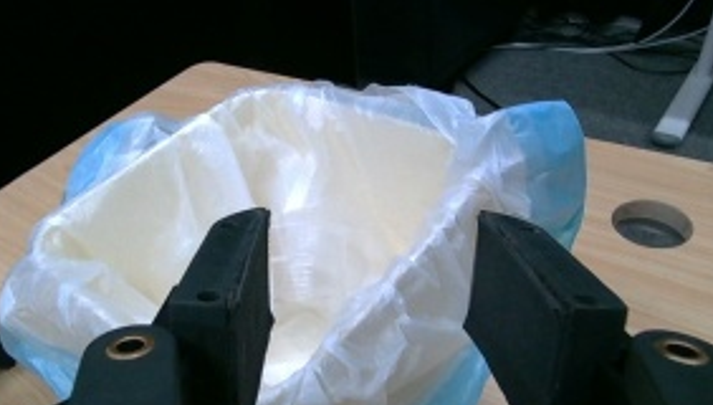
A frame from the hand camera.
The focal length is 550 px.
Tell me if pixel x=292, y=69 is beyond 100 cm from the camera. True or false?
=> true
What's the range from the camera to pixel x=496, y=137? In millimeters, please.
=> ~215 mm
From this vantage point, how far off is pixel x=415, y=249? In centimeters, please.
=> ~20.0 cm
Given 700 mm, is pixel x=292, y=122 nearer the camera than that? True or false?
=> true
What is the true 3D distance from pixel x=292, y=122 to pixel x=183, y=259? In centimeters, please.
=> ~9.6 cm
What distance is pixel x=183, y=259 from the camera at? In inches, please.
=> ~11.3 in
